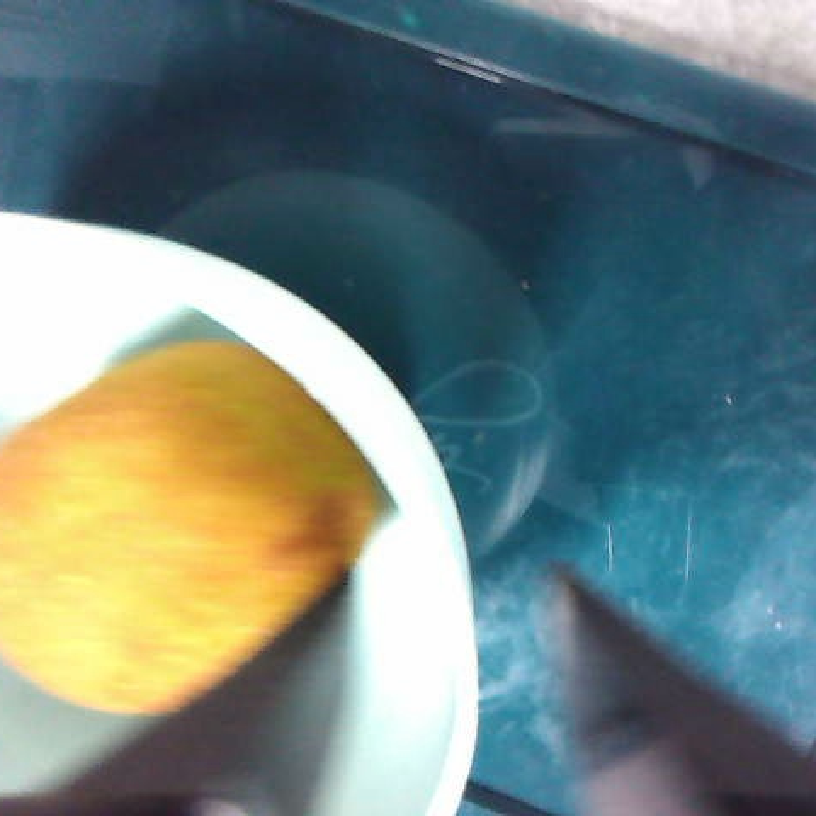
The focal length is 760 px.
Laterally, the dull-orange fruit lies away from the gripper tips by 4.1 cm left.
Along the camera's viewing axis, the dull-orange fruit is 10.3 cm out.
The vertical component of the dull-orange fruit's offset from the gripper axis, in the wrist image, is 1.9 cm up.
